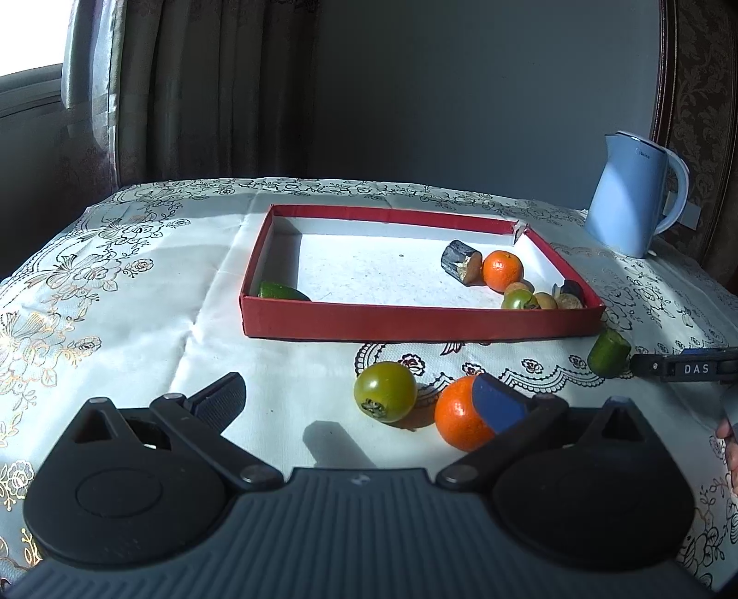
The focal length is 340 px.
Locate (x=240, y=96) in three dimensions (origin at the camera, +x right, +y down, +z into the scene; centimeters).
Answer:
(-31.8, -52.0, 76.8)

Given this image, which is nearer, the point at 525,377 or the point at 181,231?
the point at 525,377

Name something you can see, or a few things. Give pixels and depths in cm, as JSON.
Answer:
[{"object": "green tomato", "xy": [519, 301], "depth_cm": 25.6}, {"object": "red tray", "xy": [415, 323], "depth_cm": 23.5}, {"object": "orange", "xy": [461, 419], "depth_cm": 15.6}]

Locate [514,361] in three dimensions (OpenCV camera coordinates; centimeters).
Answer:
(11.7, 5.3, 24.0)

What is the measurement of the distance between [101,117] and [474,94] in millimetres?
1186

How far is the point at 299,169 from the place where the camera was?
128.3 centimetres

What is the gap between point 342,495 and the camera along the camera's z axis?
2.14 inches

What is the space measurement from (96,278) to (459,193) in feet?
2.016

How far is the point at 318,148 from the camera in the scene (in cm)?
124.3

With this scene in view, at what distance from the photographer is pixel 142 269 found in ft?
0.944

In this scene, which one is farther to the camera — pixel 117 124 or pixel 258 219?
pixel 117 124

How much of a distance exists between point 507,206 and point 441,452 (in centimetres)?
57.4

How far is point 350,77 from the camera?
3.603ft

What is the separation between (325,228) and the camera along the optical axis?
1.250 ft

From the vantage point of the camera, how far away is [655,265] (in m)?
0.499

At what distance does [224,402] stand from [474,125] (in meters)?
1.315

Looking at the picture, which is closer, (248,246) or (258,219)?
(248,246)

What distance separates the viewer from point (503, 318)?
0.241m
